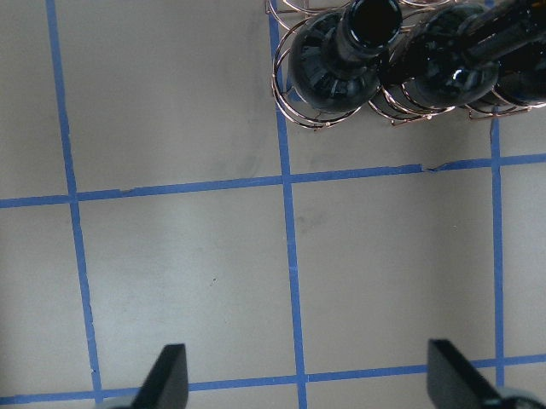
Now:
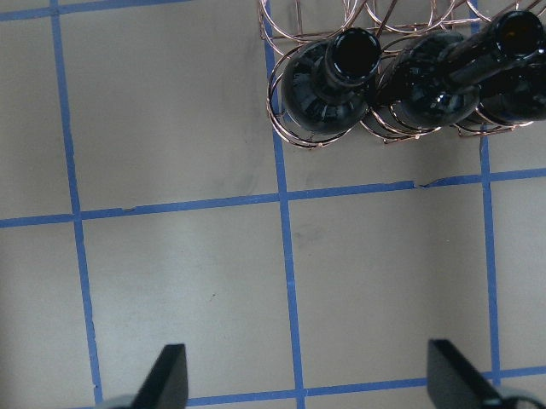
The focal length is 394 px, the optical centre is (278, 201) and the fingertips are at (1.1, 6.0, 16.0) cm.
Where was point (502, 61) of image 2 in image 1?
[531, 32]
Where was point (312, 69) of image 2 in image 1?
[323, 41]
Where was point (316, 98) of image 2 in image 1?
[326, 72]
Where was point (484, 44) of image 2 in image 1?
[510, 15]
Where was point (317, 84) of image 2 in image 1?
[329, 57]
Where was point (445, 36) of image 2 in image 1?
[464, 8]
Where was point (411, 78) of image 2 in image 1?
[427, 53]
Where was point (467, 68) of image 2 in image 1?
[488, 42]
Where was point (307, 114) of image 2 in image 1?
[316, 90]
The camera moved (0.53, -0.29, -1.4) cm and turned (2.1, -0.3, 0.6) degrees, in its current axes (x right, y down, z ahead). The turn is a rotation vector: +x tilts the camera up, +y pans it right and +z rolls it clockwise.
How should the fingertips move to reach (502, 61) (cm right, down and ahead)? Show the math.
In image 1: (531, 32)
Lens distortion: small
Corrected for the turn = (531, 32) rotated by (-2.1, 0.3, -0.6) degrees = (528, 46)
Disparity in x = 528 - 502 = 26 px
Pixels from centre = 528 - 278 = 250 px
Depth = (focal length × move right - pixels from centre × move ahead) / disparity = (394 × 0.53 - 250 × (-1.4)) / 26 = (208.82 - (-350)) / 26 = 558.82 / 26 = 21.5 cm
Right of the camera = (x - centre x) × depth / focal length = (502 - 278) × 21.5 / 394 = 12.2 cm
Down from the camera = (y - centre y) × depth / focal length = (61 - 201) × 21.5 / 394 = -7.6 cm
Offset = (right, down, depth) - fingertips = (12.2, -7.6, 21.5) - (1.1, 6.0, 16.0) = (11.1, -13.6, 5.5) cm
Would the fingertips close on that exact spot? no
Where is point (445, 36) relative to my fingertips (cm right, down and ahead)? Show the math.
In image 1: (464, 8)
Lens distortion: small
Corrected for the turn = (464, 8) rotated by (-2.1, 0.3, -0.6) degrees = (461, 23)
Disparity in x = 461 - 445 = 16 px
Pixels from centre = 461 - 278 = 183 px
Depth = (focal length × move right - pixels from centre × move ahead) / disparity = (394 × 0.53 - 183 × (-1.4)) / 16 = (208.82 - (-256.2)) / 16 = 465.02 / 16 = 29.1 cm
Right of the camera = (x - centre x) × depth / focal length = (445 - 278) × 29.1 / 394 = 12.3 cm
Down from the camera = (y - centre y) × depth / focal length = (36 - 201) × 29.1 / 394 = -12.2 cm
Offset = (right, down, depth) - fingertips = (12.3, -12.2, 29.1) - (1.1, 6.0, 16.0) = (11.2, -18.2, 13.1) cm
Would the fingertips close on that exact spot? no
